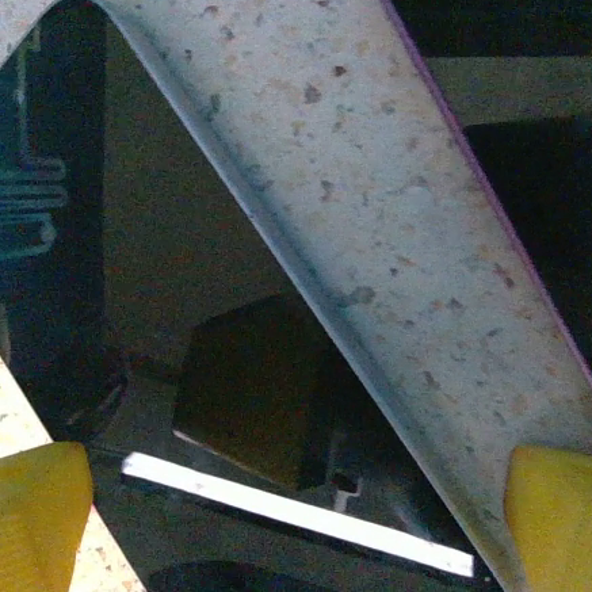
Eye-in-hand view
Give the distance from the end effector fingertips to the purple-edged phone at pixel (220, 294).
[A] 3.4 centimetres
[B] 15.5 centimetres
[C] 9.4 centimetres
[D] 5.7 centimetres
A
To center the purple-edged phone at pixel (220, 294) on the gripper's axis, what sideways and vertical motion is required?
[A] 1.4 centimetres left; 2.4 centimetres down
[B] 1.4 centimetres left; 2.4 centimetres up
B
